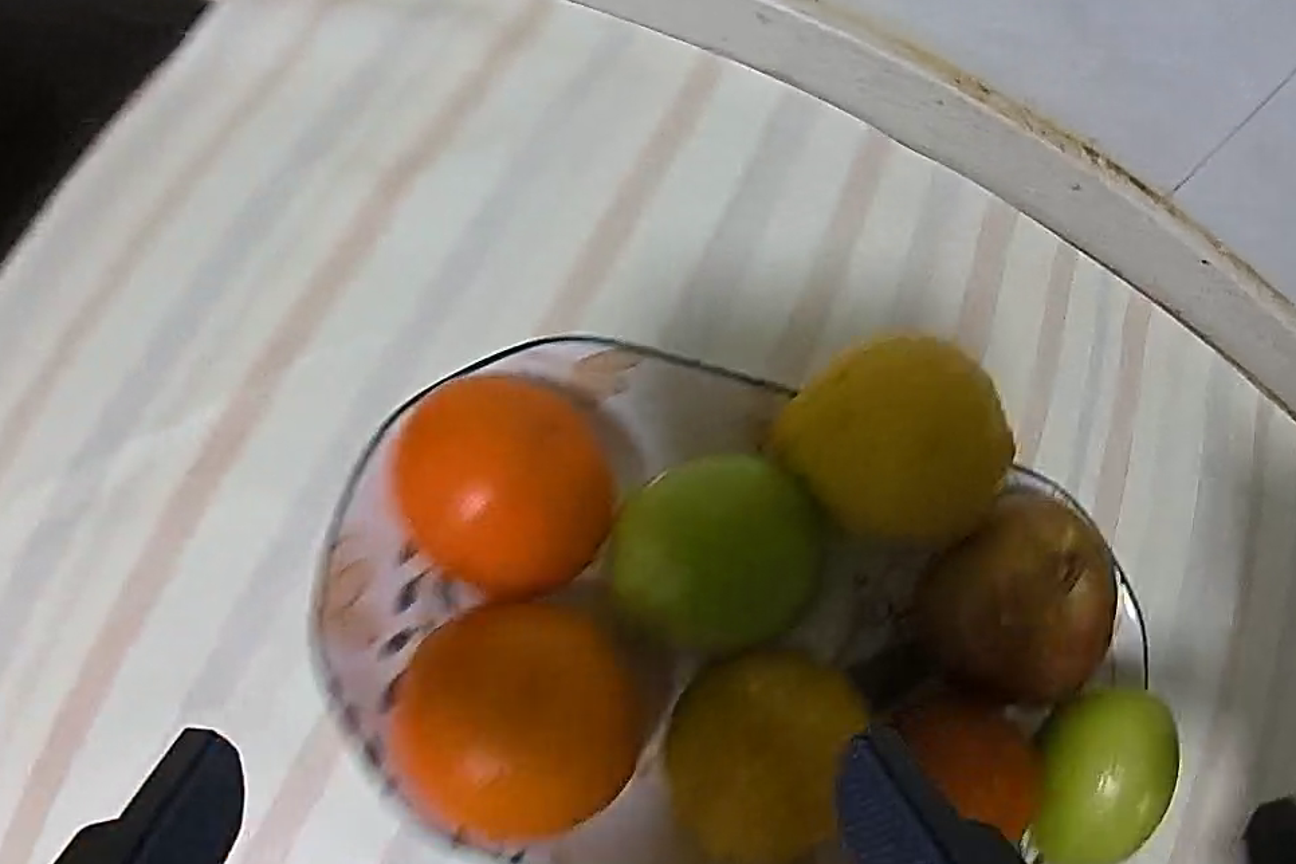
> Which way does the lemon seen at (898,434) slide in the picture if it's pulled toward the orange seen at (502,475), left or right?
left
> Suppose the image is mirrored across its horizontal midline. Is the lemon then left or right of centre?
right
